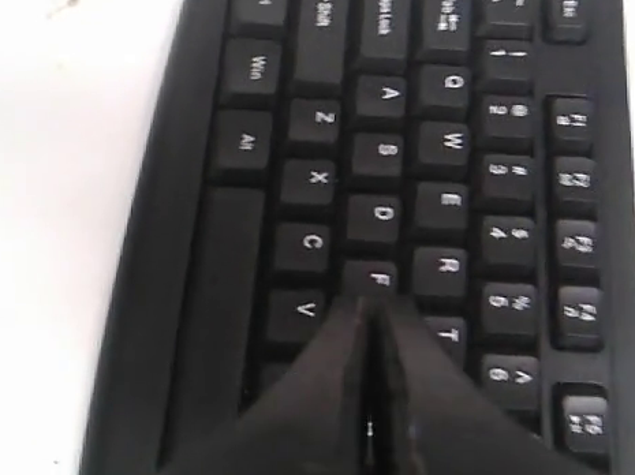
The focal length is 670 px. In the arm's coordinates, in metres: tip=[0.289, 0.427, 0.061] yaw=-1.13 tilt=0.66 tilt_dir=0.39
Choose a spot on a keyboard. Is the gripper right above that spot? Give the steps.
Keyboard: pixel (271, 137)
Spot straight below the gripper: (351, 387)
Offset right in the image: about -0.027 m
Offset up in the image: about 0.068 m
Image right, in the arm's axes = (cos(yaw), sin(yaw)) = (cos(-1.13), sin(-1.13)) = (0.427, -0.904)
Image up, in the arm's axes = (-sin(yaw), cos(yaw)) = (0.904, 0.427)
Move = offset right * image right + offset up * image up = -0.027 * (0.427, -0.904) + 0.068 * (0.904, 0.427) = (0.050, 0.053) m
Goal = tip + move = (0.289, 0.427) + (0.050, 0.053) = (0.339, 0.480) m
Length of the move = sqrt(0.050^2 + 0.053^2) = 0.073 m
Lined up (within 0.02 m)? 0.073 >= 0.02, so no
